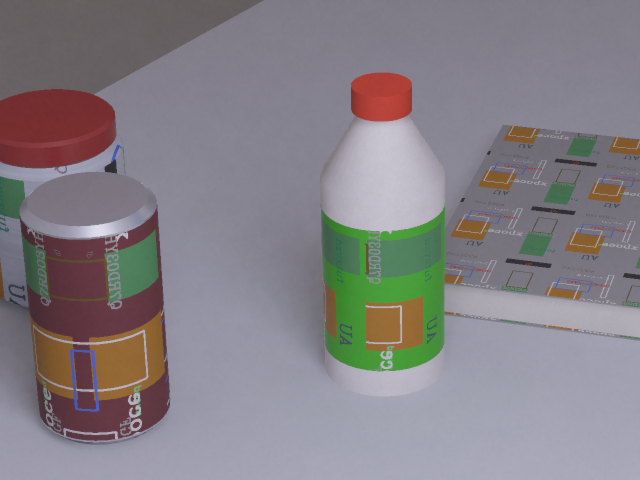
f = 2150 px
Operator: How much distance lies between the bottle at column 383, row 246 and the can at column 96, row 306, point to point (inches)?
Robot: 5.7
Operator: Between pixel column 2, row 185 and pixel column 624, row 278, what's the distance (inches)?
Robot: 13.3
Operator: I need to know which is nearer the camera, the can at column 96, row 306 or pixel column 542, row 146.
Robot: can at column 96, row 306
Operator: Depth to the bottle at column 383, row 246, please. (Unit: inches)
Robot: 41.6
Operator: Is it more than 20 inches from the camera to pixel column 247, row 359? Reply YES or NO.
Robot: YES
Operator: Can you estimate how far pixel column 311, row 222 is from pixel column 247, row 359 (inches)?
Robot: 6.2
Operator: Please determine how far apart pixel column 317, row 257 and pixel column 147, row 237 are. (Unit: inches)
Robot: 8.7
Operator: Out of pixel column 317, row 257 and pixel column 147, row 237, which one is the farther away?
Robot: pixel column 317, row 257
